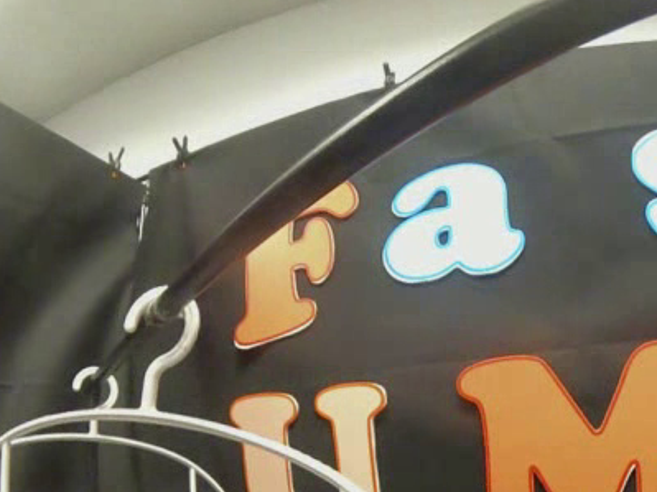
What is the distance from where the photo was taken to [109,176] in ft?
3.495

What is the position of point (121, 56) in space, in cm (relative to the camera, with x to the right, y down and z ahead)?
(-101.9, -106.3, 225.7)

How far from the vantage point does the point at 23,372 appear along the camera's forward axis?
80.3 cm

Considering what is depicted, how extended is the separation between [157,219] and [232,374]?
392 mm

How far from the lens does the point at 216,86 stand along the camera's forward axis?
209.5 centimetres

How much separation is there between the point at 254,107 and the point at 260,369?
4.600 ft

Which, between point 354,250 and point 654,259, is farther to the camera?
point 354,250

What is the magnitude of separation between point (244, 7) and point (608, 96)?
190.3 centimetres

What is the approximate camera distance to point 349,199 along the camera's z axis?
2.747 ft

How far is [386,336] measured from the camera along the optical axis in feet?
2.234

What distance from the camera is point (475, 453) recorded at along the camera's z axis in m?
0.549

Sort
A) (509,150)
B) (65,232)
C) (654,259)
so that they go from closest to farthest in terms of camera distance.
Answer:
(654,259) < (509,150) < (65,232)

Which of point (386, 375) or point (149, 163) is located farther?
point (149, 163)

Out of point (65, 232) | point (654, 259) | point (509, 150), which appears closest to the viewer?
point (654, 259)

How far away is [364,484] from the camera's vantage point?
58.7cm

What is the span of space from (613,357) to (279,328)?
0.464 metres

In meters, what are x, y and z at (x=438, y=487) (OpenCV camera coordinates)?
(0.122, 0.319, 0.545)

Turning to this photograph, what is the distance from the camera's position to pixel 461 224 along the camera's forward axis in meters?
0.723

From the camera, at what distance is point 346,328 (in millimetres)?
715

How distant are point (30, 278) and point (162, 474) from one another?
48.2 cm

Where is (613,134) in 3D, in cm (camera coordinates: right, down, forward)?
(40.8, -21.3, 70.2)

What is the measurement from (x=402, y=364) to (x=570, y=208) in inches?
13.03

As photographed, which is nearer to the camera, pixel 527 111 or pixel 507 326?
pixel 507 326
